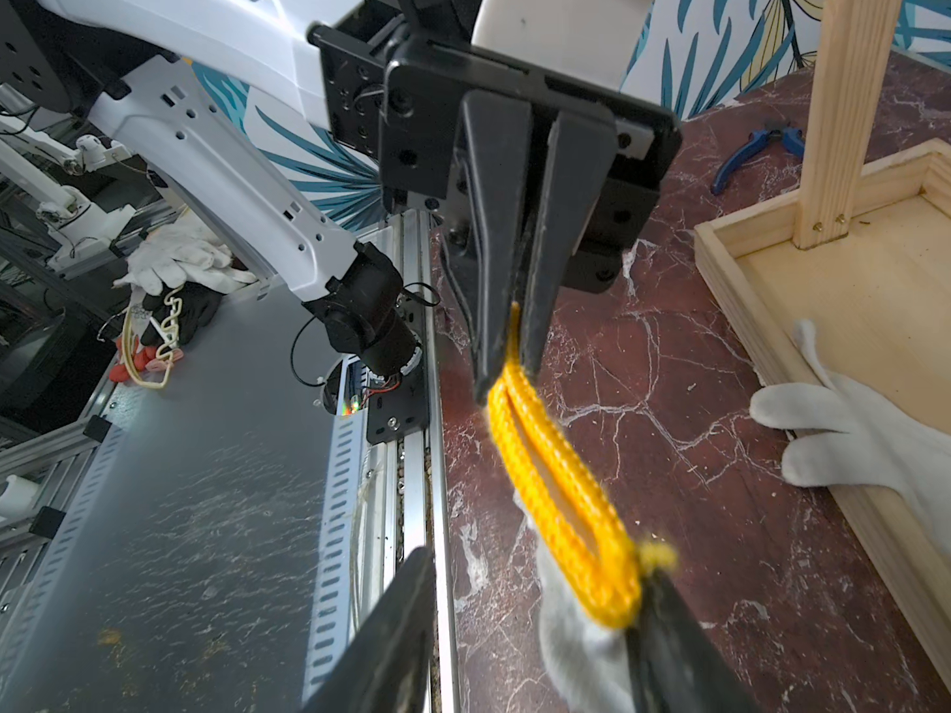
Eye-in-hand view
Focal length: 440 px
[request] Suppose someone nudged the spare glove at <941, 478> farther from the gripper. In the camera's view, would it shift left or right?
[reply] right
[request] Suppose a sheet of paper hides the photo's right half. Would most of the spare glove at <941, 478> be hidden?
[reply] yes
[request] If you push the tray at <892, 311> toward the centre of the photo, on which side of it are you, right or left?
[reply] right
